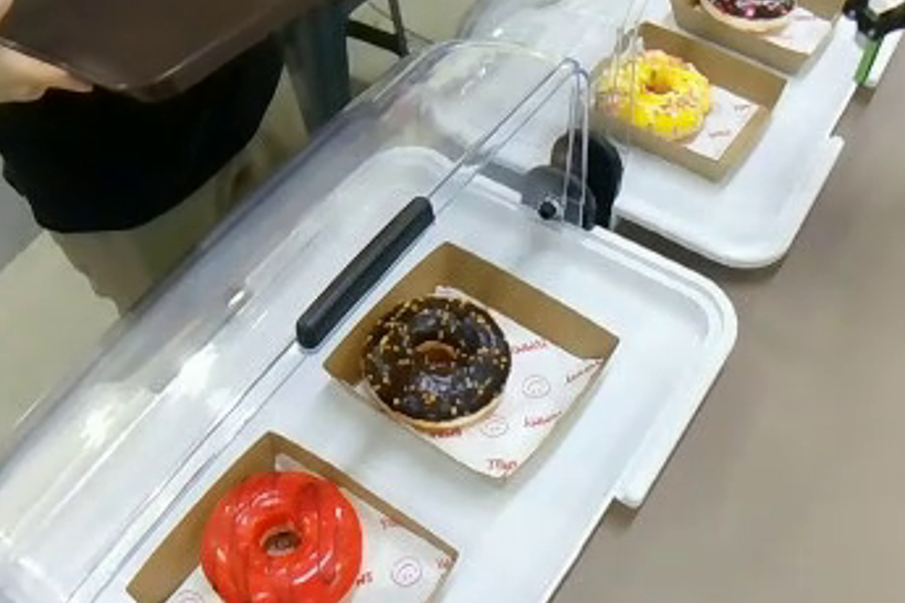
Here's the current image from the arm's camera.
Against the yellow sprinkled donut located at <657, 90>, in depth from the camera, the red donut located at <284, 536> is closer.
Vertical direction of the yellow sprinkled donut located at <657, 90> from the red donut located at <284, 536> in the frame: up
If the chocolate donut located at <434, 357> were picked up and set down at the red donut located at <284, 536>, it would have traveled across the image to the left.
